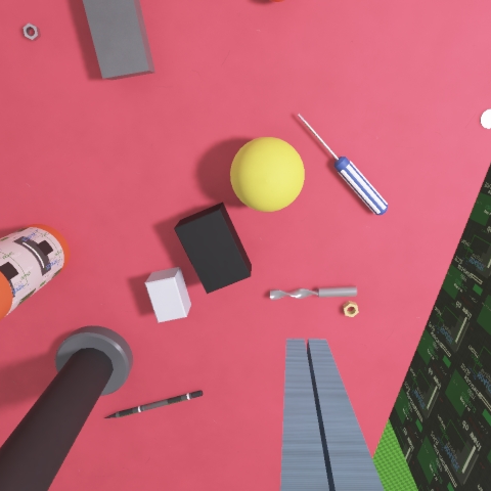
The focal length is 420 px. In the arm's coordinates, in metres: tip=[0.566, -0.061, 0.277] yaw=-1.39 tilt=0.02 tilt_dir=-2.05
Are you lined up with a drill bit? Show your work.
Drill bit: at (318, 293)
Spot straight below the gripper: (274, 184)
Error right in the image: about 0.055 m
Error up in the image: about -0.137 m
Image right, in the arm's axes = (cos(yaw), sin(yaw)) = (cos(-1.39), sin(-1.39)) = (0.180, -0.984)
Image up, in the arm's axes = (-sin(yaw), cos(yaw)) = (0.984, 0.180)
Move = error right * image right + error up * image up = 0.055 * (0.180, -0.984) + (-0.137) * (0.984, 0.180) = (-0.125, -0.079) m
Goal = tip + move = (0.566, -0.061) + (-0.125, -0.079) = (0.441, -0.140) m
Length of the move = sqrt((-0.125)^2 + (-0.079)^2) = 0.148 m
Lined up (within 0.02 m)? 0.148 >= 0.02, so no
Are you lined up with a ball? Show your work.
Ball: at (267, 174)
Spot straight below the gripper: (274, 184)
Error right in the image: about -0.006 m
Error up in the image: about 0.009 m
Image right, in the arm's axes = (cos(yaw), sin(yaw)) = (cos(-1.39), sin(-1.39)) = (0.180, -0.984)
Image up, in the arm's axes = (-sin(yaw), cos(yaw)) = (0.984, 0.180)
Move = error right * image right + error up * image up = -0.006 * (0.180, -0.984) + 0.009 * (0.984, 0.180) = (0.008, 0.008) m
Goal = tip + move = (0.566, -0.061) + (0.008, 0.008) = (0.574, -0.053) m
Length of the move = sqrt(0.008^2 + 0.008^2) = 0.011 m
Lined up (within 0.02 m)? 0.011 < 0.02, so yes
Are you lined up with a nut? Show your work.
Nut: at (352, 312)
Spot straight below the gripper: (274, 184)
Error right in the image: about 0.099 m
Error up in the image: about -0.165 m
Image right, in the arm's axes = (cos(yaw), sin(yaw)) = (cos(-1.39), sin(-1.39)) = (0.180, -0.984)
Image up, in the arm's axes = (-sin(yaw), cos(yaw)) = (0.984, 0.180)
Move = error right * image right + error up * image up = 0.099 * (0.180, -0.984) + (-0.165) * (0.984, 0.180) = (-0.145, -0.127) m
Goal = tip + move = (0.566, -0.061) + (-0.145, -0.127) = (0.421, -0.188) m
Length of the move = sqrt((-0.145)^2 + (-0.127)^2) = 0.193 m
Lined up (within 0.02 m)? 0.193 >= 0.02, so no
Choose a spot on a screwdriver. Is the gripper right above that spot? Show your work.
Screwdriver: at (355, 179)
Spot straight below the gripper: (274, 184)
Error right in the image: about 0.088 m
Error up in the image: about -0.004 m
Image right, in the arm's axes = (cos(yaw), sin(yaw)) = (cos(-1.39), sin(-1.39)) = (0.180, -0.984)
Image up, in the arm's axes = (-sin(yaw), cos(yaw)) = (0.984, 0.180)
Move = error right * image right + error up * image up = 0.088 * (0.180, -0.984) + (-0.004) * (0.984, 0.180) = (0.012, -0.087) m
Goal = tip + move = (0.566, -0.061) + (0.012, -0.087) = (0.578, -0.148) m
Length of the move = sqrt(0.012^2 + (-0.087)^2) = 0.088 m
Lined up (within 0.02 m)? 0.088 >= 0.02, so no
